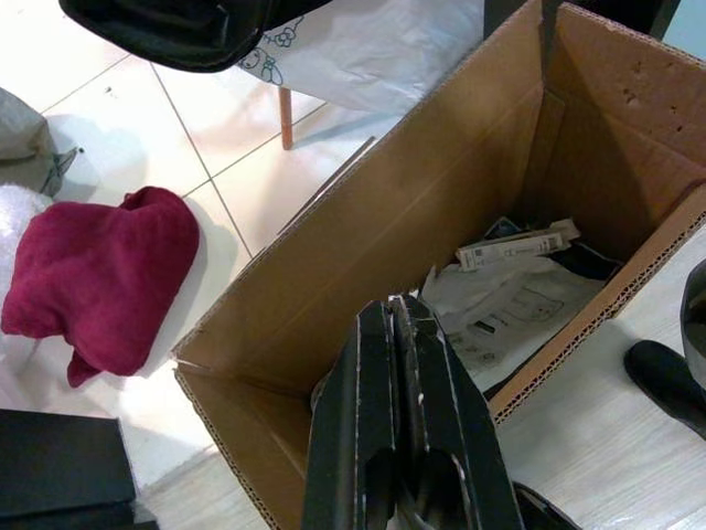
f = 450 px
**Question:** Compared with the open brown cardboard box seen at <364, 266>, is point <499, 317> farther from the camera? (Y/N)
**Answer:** Y

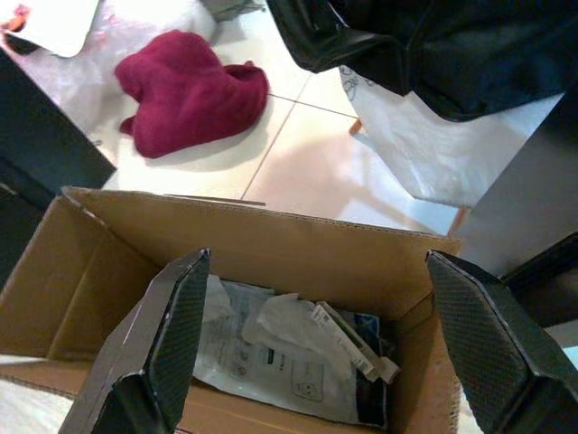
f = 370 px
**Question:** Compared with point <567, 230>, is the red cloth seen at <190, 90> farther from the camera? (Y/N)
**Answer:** Y

